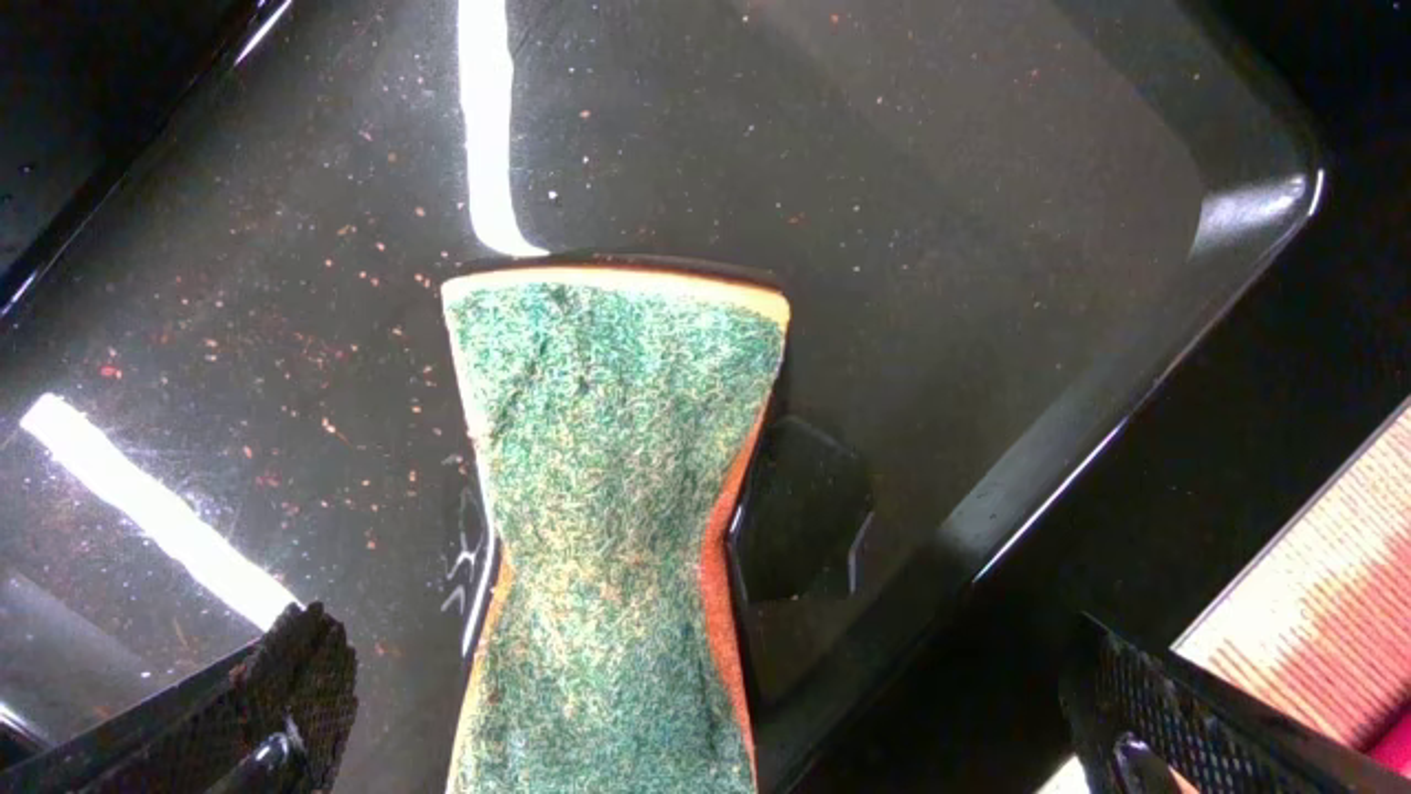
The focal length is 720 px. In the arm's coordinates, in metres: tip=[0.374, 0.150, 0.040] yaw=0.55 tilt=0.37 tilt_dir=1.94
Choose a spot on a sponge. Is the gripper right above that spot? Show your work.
Sponge: pixel (576, 691)
Spot straight below the gripper: (690, 578)
Error right in the picture ~ -0.020 m
Error up in the picture ~ -0.017 m
Picture right, in the arm's axes = (cos(yaw), sin(yaw)) = (cos(0.55), sin(0.55)) = (0.853, 0.523)
Picture up, in the arm's axes = (-sin(yaw), cos(yaw)) = (-0.523, 0.853)
Move = error right * picture right + error up * picture up = -0.020 * (0.853, 0.523) + (-0.017) * (-0.523, 0.853) = (-0.008, -0.025) m
Goal = tip + move = (0.374, 0.150) + (-0.008, -0.025) = (0.366, 0.125) m
Distance to move = sqrt((-0.008)**2 + (-0.025)**2) = 0.026 m
Lined up (within 0.02 m)? 0.026 >= 0.02, so no
